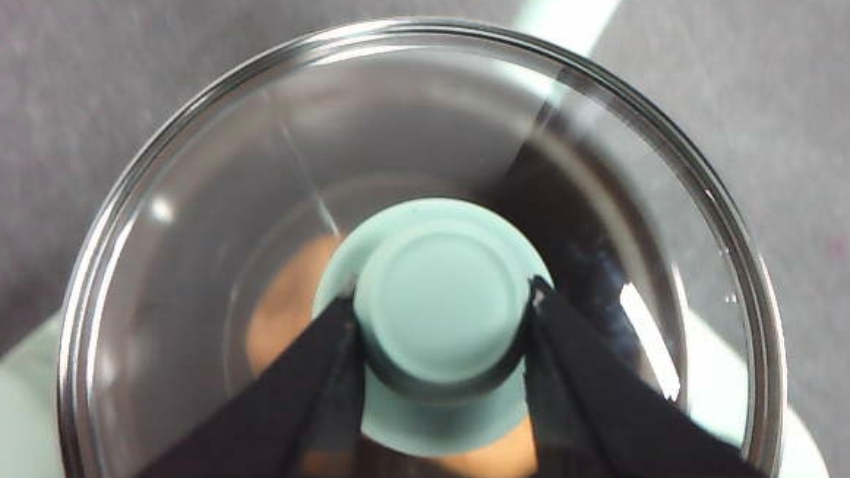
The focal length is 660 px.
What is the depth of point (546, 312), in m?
0.105
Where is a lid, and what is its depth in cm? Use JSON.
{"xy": [350, 122], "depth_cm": 17.9}
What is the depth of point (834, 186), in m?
0.342
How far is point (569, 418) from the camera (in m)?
0.088
